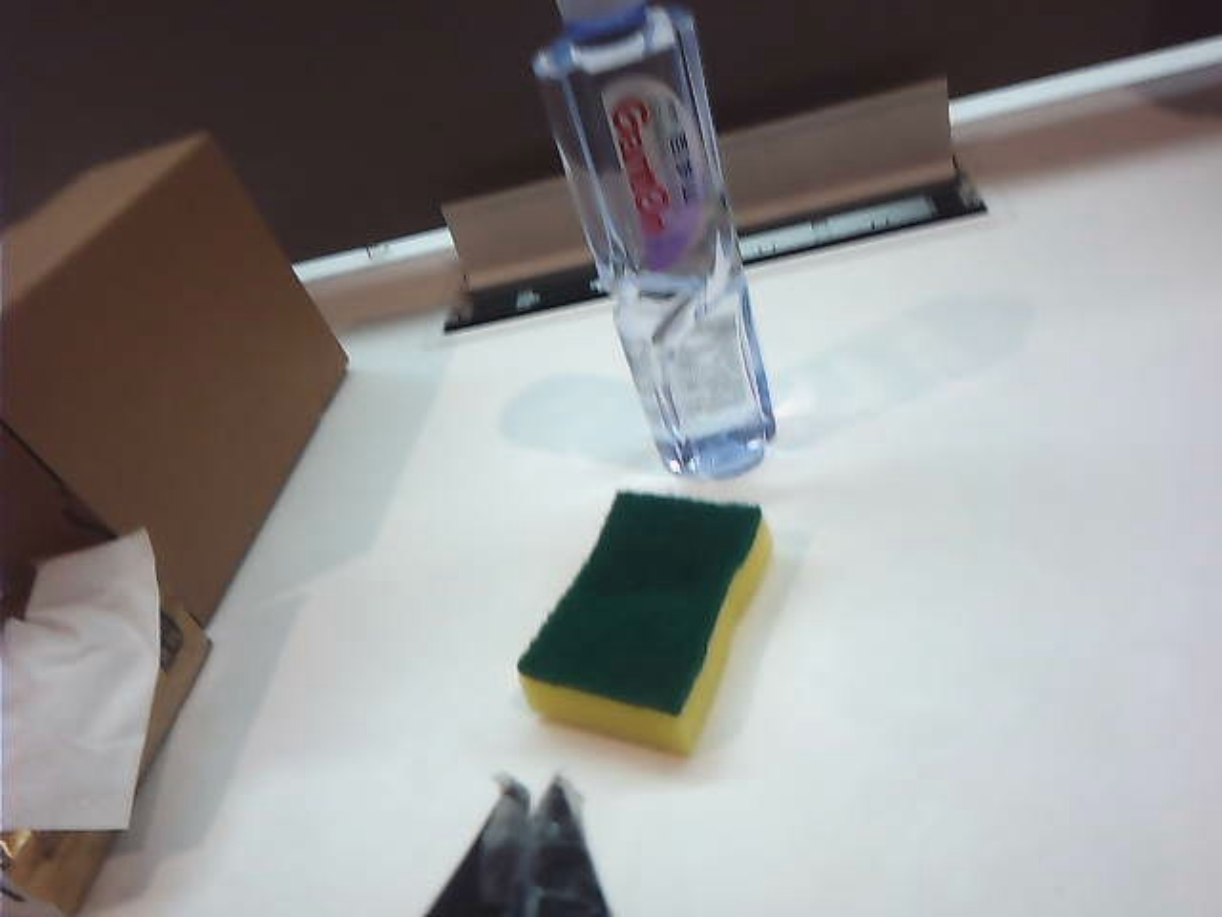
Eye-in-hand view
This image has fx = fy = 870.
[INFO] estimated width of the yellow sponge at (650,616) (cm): 7
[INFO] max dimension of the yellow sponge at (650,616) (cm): 10
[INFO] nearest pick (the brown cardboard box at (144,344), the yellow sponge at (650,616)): yellow sponge
